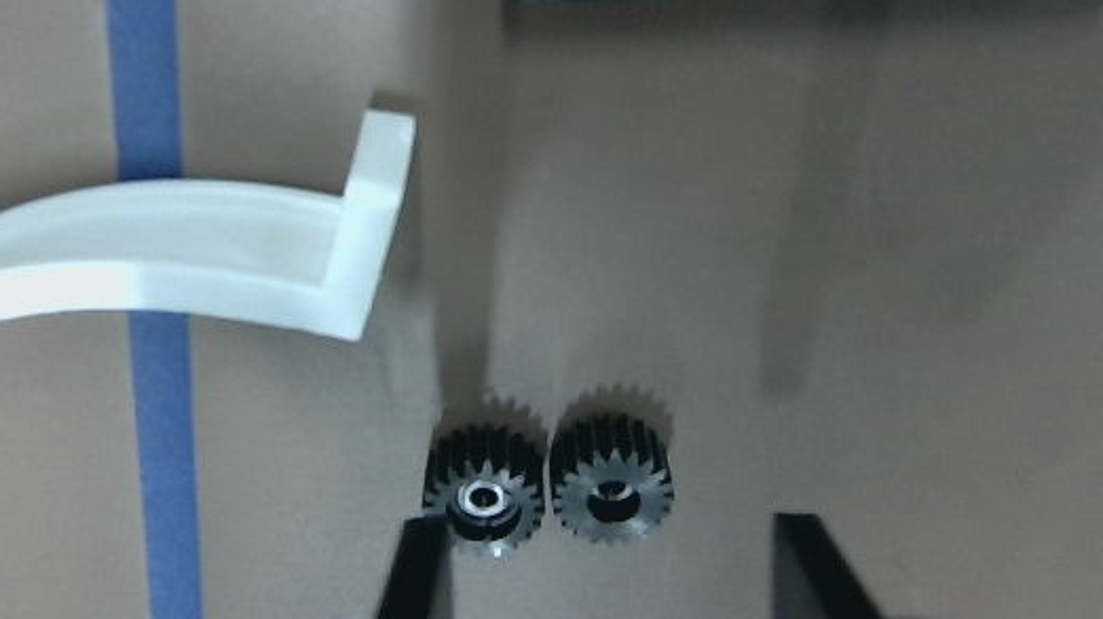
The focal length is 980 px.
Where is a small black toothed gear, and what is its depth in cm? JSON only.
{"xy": [609, 461], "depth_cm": 16.9}
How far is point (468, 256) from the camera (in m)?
0.161
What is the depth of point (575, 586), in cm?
19.4
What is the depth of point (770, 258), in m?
0.163
